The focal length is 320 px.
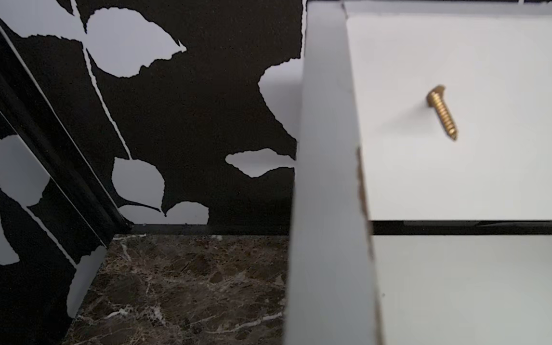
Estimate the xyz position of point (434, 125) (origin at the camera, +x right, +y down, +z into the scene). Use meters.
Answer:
(0.057, -0.016, 0.110)

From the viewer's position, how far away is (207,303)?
1.402 feet

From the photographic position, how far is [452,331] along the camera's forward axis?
12.2cm

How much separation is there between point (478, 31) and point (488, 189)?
64 millimetres

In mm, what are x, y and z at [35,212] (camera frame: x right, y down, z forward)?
(-283, 49, 439)

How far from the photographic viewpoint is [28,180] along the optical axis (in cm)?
43.2

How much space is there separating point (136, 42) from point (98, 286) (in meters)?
0.299

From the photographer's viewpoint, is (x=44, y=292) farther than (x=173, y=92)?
Yes

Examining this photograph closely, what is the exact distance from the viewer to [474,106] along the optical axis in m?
0.104

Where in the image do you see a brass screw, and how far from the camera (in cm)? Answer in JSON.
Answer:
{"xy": [444, 113], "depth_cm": 9.8}

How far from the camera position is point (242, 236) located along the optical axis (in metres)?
0.496

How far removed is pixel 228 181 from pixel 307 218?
1.404 feet

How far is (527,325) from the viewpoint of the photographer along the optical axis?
12.0 cm

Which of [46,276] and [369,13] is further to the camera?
[46,276]

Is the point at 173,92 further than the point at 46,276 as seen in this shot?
No

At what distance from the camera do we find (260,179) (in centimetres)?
46.6

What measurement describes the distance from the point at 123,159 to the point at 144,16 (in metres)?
0.194

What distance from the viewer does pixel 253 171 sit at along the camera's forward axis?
0.459 metres
